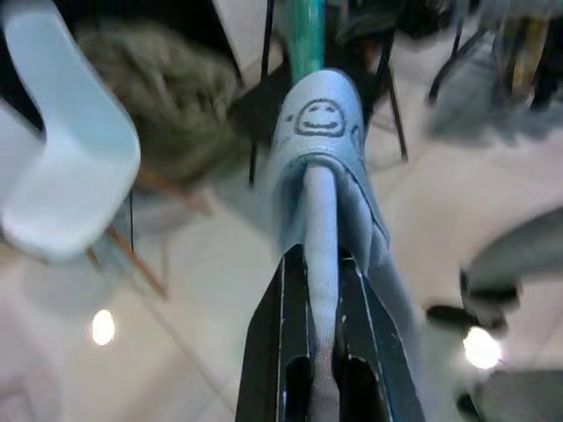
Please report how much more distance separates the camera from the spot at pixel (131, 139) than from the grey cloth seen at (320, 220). 864 mm
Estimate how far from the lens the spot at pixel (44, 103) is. 1005 mm
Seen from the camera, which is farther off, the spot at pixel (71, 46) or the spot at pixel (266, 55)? the spot at pixel (266, 55)
